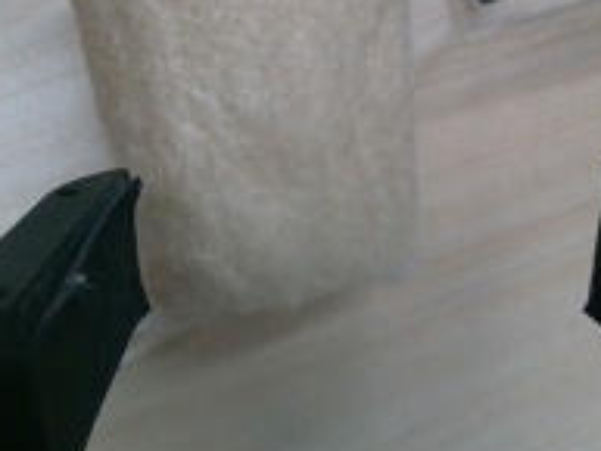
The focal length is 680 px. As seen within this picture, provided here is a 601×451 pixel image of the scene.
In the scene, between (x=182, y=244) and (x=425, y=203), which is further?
(x=425, y=203)

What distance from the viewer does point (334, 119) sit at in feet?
0.356

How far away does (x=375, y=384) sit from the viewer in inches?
6.81

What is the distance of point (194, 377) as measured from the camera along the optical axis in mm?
163

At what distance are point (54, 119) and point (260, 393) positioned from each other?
0.081m

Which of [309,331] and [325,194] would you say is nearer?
[325,194]

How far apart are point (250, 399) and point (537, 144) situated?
0.335ft

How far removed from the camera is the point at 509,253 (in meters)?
0.183

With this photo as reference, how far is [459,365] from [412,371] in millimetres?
13

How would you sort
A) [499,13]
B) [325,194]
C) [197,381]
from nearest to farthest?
[325,194], [197,381], [499,13]

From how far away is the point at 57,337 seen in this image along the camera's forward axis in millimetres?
71

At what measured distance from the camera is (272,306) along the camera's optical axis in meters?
0.114

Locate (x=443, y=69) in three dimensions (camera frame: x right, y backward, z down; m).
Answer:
(0.038, -0.179, -0.042)

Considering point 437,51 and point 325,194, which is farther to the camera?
point 437,51

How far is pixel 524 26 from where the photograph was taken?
0.606ft

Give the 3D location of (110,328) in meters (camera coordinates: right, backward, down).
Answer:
(-0.023, -0.085, 0.013)

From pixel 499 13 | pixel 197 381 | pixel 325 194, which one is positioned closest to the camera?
pixel 325 194

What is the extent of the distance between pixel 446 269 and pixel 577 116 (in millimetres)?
59

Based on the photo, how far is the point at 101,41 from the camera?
10.9cm

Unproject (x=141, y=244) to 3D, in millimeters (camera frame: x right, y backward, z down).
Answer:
(-25, -107, 3)

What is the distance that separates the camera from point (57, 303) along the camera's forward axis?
0.071 m

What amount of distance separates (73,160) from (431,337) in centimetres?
9.9
